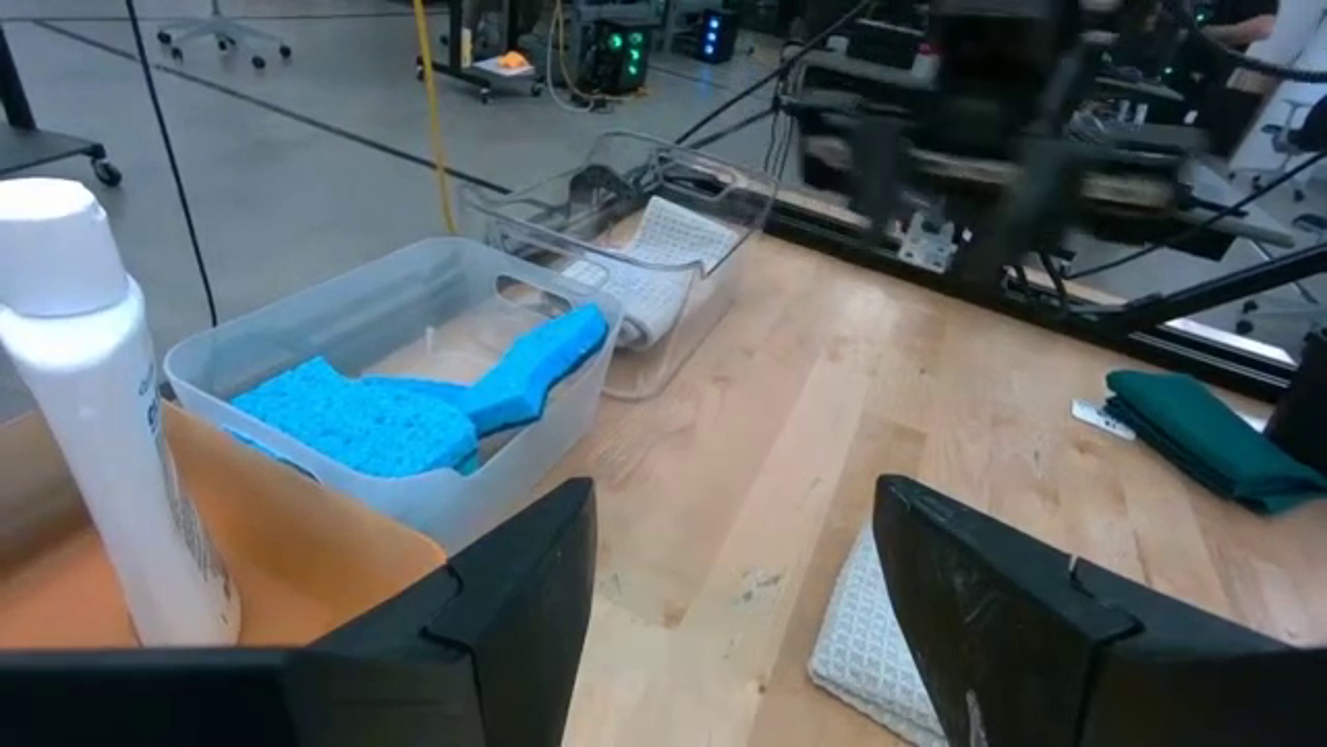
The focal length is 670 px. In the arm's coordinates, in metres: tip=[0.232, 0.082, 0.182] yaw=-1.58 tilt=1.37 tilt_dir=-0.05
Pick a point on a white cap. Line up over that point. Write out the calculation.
White cap: at (63, 268)
Going straight down, the gripper lands: below the image
Offset right in the image: about -0.163 m
Offset up in the image: about 0.076 m
Image right, in the arm's axes = (cos(yaw), sin(yaw)) = (cos(-1.58), sin(-1.58)) = (-0.009, -1.000)
Image up, in the arm's axes = (-sin(yaw), cos(yaw)) = (1.000, -0.009)
Move = offset right * image right + offset up * image up = -0.163 * (-0.009, -1.000) + 0.076 * (1.000, -0.009) = (0.077, 0.162) m
New position = tip + move = (0.232, 0.082) + (0.077, 0.162) = (0.309, 0.244) m
Distance to move = sqrt(0.077^2 + 0.162^2) = 0.179 m
Lined up before the move (within 0.02 m)? 0.179 >= 0.02, so no
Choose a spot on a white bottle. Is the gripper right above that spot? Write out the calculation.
White bottle: at (75, 341)
Going straight down, the gripper lands: below the image
Offset right in the image: about -0.161 m
Offset up in the image: about 0.070 m
Image right, in the arm's axes = (cos(yaw), sin(yaw)) = (cos(-1.58), sin(-1.58)) = (-0.009, -1.000)
Image up, in the arm's axes = (-sin(yaw), cos(yaw)) = (1.000, -0.009)
Move = offset right * image right + offset up * image up = -0.161 * (-0.009, -1.000) + 0.070 * (1.000, -0.009) = (0.071, 0.160) m
New position = tip + move = (0.232, 0.082) + (0.071, 0.160) = (0.303, 0.242) m
Distance to move = sqrt(0.071^2 + 0.160^2) = 0.175 m
Lined up (within 0.02 m)? 0.175 >= 0.02, so no
